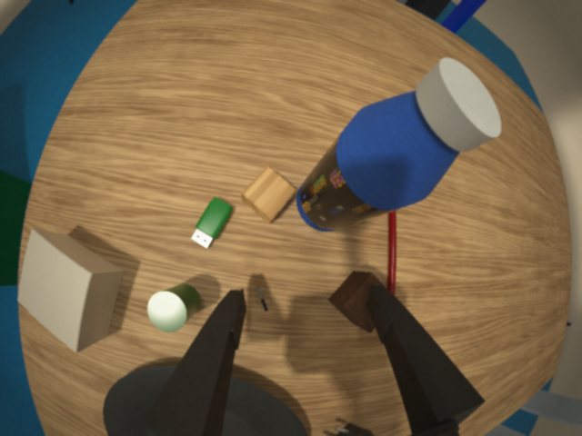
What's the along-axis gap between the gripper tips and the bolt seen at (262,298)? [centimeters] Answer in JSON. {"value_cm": 2.5}
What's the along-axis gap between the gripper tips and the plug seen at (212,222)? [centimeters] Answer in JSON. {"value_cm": 4.3}
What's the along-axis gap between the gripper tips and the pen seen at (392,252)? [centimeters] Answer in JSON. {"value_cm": 5.6}
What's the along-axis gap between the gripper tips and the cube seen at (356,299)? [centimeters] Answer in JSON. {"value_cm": 1.0}
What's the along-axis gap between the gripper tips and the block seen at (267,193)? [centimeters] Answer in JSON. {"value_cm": 4.6}
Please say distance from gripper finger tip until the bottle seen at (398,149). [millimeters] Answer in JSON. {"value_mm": 104}
